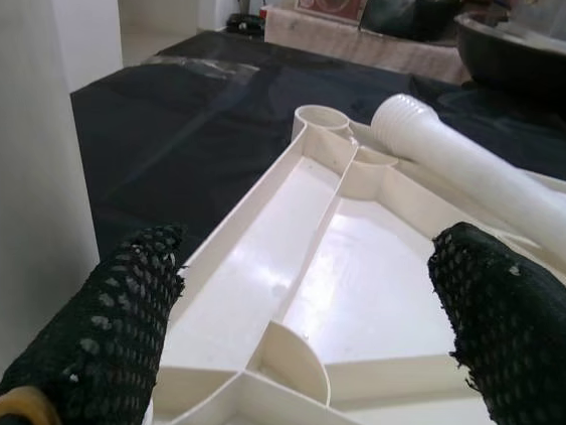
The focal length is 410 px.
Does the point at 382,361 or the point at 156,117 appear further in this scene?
the point at 156,117

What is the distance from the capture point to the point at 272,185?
0.948 feet

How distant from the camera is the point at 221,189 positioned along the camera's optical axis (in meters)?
0.307

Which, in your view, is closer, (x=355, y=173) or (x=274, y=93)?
(x=355, y=173)

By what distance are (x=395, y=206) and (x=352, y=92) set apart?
11.31 inches

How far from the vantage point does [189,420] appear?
0.135m

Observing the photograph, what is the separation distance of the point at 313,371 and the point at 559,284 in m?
0.105

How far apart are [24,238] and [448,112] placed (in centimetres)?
55.6

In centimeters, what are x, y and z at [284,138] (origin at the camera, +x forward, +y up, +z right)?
(39.7, 7.2, 0.0)

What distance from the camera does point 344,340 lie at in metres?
0.201

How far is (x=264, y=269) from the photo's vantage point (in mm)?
228

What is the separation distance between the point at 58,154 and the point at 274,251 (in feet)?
0.571

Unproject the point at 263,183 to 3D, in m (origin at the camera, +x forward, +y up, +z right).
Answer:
(0.271, 0.019, -0.013)

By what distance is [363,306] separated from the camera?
222 millimetres

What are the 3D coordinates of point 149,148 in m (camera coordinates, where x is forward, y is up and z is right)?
(0.339, 0.054, -0.113)

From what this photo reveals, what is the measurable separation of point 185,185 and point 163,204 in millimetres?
30

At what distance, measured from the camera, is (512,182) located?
0.951 ft

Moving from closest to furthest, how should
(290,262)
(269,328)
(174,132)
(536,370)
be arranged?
1. (536,370)
2. (269,328)
3. (290,262)
4. (174,132)

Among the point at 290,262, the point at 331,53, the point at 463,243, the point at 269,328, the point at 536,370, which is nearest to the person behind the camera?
the point at 536,370

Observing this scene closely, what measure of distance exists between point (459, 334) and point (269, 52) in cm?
63.8

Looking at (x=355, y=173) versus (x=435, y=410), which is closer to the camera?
(x=435, y=410)

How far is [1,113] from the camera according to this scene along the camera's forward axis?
66mm

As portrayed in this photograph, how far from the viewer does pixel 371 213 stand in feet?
0.990
